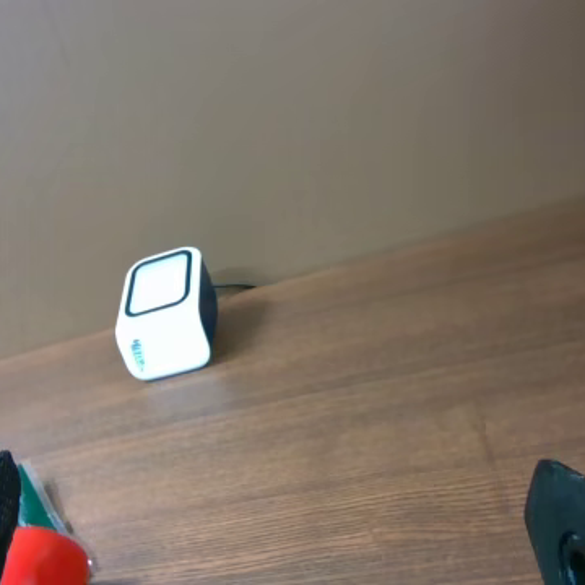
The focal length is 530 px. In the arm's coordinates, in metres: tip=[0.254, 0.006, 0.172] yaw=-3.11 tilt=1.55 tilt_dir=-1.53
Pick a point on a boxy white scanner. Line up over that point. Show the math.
Boxy white scanner: at (168, 307)
Where the gripper would land: below the image
Offset right in the image ≈ -0.150 m
Offset up in the image ≈ 0.379 m
Image right, in the arm's axes = (cos(yaw), sin(yaw)) = (cos(-3.11), sin(-3.11)) = (-1.000, -0.032)
Image up, in the arm's axes = (-sin(yaw), cos(yaw)) = (0.032, -1.000)
Move = offset right × image right + offset up × image up = -0.150 × (-1.000, -0.032) + 0.379 × (0.032, -1.000) = (0.162, -0.374) m
Target = tip + move = (0.254, 0.006) + (0.162, -0.374) = (0.416, -0.368) m
Length of the move = √(0.162² + (-0.374)²) = 0.408 m
Already lined up (within 0.02 m)? 0.408 ≥ 0.02, so no
